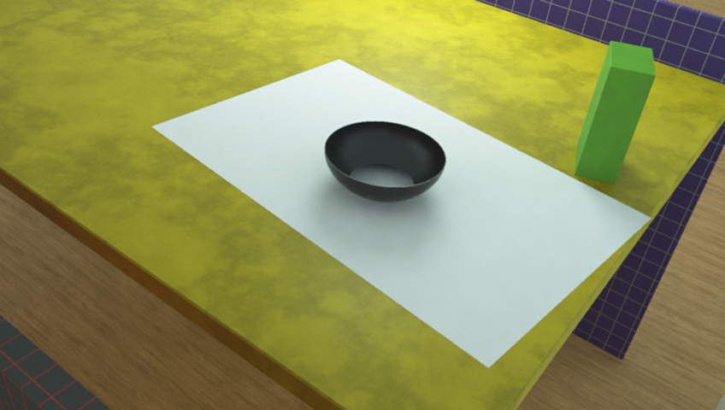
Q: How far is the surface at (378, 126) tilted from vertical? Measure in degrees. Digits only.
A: 12
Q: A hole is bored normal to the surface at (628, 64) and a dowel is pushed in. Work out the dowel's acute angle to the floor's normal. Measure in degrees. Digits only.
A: 0
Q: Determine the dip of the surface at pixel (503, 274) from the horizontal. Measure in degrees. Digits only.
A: 0
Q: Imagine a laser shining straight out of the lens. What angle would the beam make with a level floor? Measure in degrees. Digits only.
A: 36
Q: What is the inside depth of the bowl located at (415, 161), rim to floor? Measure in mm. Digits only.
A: 45
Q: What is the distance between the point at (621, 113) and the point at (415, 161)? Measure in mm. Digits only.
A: 262
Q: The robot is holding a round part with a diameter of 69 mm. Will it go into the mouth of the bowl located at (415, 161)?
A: yes
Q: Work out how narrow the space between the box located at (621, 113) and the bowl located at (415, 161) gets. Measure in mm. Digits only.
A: 193
